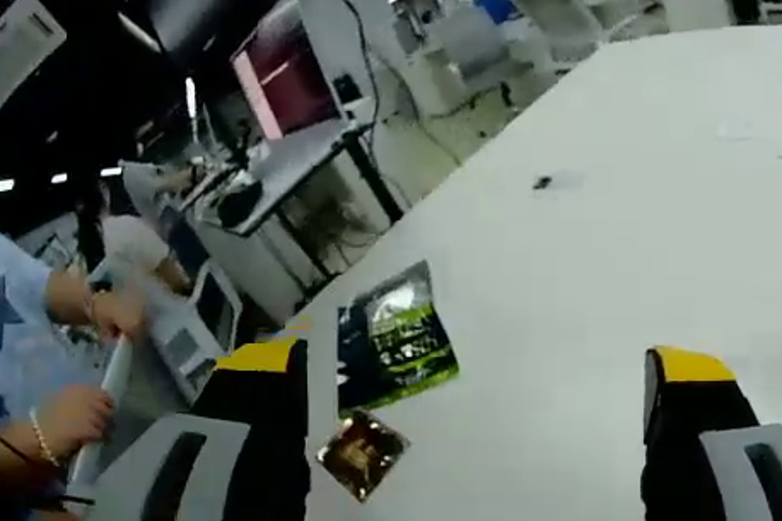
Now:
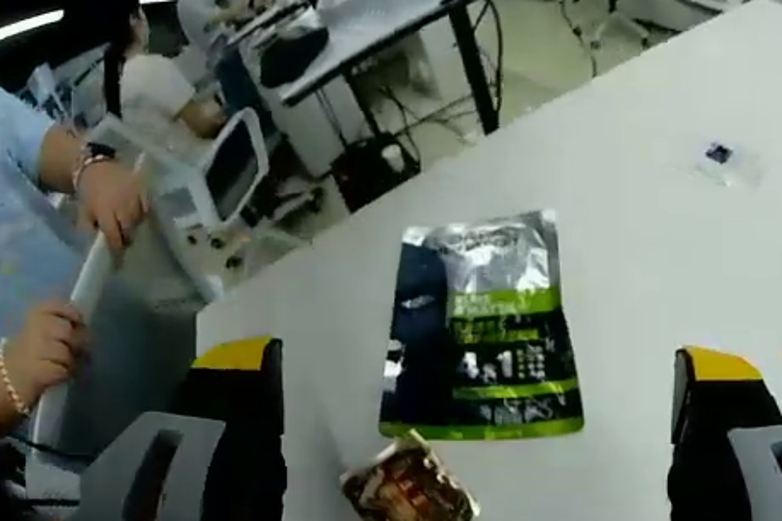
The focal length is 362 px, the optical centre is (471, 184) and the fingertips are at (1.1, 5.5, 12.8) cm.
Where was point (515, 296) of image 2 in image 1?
[408, 312]
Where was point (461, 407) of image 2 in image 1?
[386, 384]
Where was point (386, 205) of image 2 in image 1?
[328, 292]
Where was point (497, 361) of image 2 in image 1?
[402, 350]
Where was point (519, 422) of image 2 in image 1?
[420, 380]
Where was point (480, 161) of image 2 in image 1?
[383, 246]
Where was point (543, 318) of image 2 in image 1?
[426, 318]
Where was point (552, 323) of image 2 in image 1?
[432, 320]
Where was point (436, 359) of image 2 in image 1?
[366, 364]
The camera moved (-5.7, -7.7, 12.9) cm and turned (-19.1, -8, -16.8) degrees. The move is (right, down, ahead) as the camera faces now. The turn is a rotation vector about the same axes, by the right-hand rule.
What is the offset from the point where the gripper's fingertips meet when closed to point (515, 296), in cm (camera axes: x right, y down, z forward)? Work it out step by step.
Match in image 1: (408, 312)
Lens distortion: small
Without the rotation = (408, 312) rotated by (19.1, 8, 16.8) degrees = (446, 172)
Shift in y = 172 − 296 = -124 px
Pixels from centre = 172 − 184 = -12 px
Depth = (focal length × move down − pixels from centre × move ahead) ÷ shift = (362 × (-7.7) − (-12) × 12.9) ÷ (-124) = (-2787.4 − (-154.8)) ÷ (-124) = -2632.6 ÷ (-124) = 21.2 cm
Right of the camera ≈ 2.7 cm
Down from the camera ≈ 6.9 cm
Offset = (right, down, depth) − fingertips = (2.7, 6.9, 21.2) − (1.1, 5.5, 12.8) = (1.6, 1.4, 8.4) cm
Would closing now pinch that exact spot? no
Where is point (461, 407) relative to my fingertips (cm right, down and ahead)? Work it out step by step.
Match in image 1: (386, 384)
Lens distortion: large, but it has little effect on this depth
Without the rotation = (386, 384) rotated by (19.1, 8, 16.8) degrees = (413, 224)
Shift in y = 224 − 407 = -183 px
Pixels from centre = 224 − 184 = 40 px
Depth = (focal length × move down − pixels from centre × move ahead) ÷ shift = (362 × (-7.7) − 40 × 12.9) ÷ (-183) = (-2787.4 − 516) ÷ (-183) = -3303.4 ÷ (-183) = 18.1 cm
Right of the camera ≈ -0.6 cm
Down from the camera ≈ 12.9 cm
Offset = (right, down, depth) − fingertips = (-0.6, 12.9, 18.1) − (1.1, 5.5, 12.8) = (-1.7, 7.4, 5.3) cm
Would closing now pinch that exact spot? no
